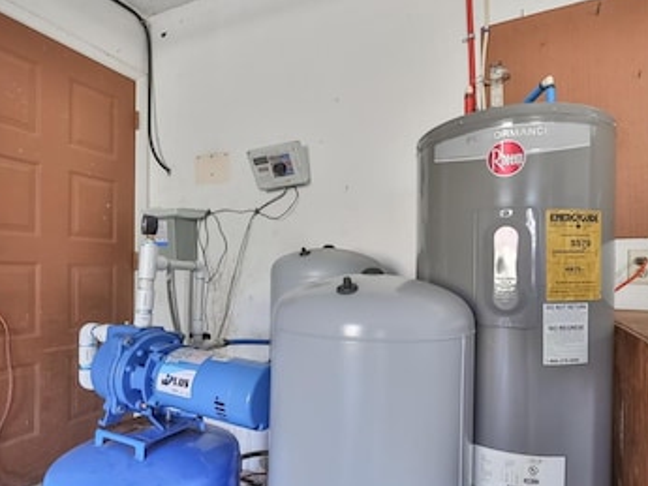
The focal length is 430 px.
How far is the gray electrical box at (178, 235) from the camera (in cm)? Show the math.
Edge pixels: (143, 216), (206, 216)
Actual size ≈ 26.5 cm
Apparent size = 206 - 143 = 63 px
Distance = focal length · actual size / apparent size = 430 · 26.5 / 63 = 180.9 cm
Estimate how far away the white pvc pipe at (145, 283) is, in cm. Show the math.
Edge pixels: (150, 239), (140, 327)
Actual size ≈ 22.6 cm
Apparent size = √((150 - 140)² + (327 - 239)²) = 89 px
Distance = focal length · actual size / apparent size = 430 · 22.6 / 89 = 109.2 cm
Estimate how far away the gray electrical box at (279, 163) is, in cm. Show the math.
Edge pixels: (251, 170), (309, 158)
Actual size ≈ 25.3 cm
Apparent size = √((309 - 251)² + (170 - 158)²) = 59 px
Distance = focal length · actual size / apparent size = 430 · 25.3 / 59 = 184.4 cm
